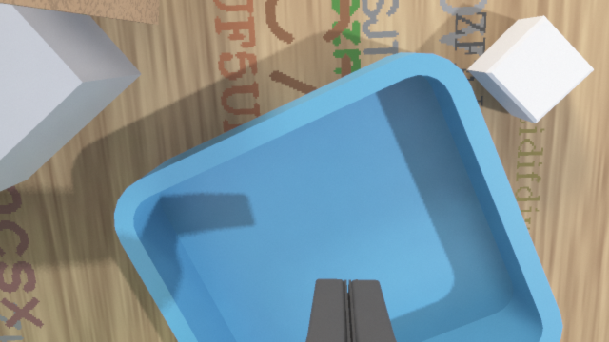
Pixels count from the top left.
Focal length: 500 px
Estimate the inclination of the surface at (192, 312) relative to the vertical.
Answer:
About 0°.
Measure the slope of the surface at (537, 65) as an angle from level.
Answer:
About 0°.
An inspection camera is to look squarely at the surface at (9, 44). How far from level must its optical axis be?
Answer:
About 90°.
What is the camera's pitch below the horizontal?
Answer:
About 76°.
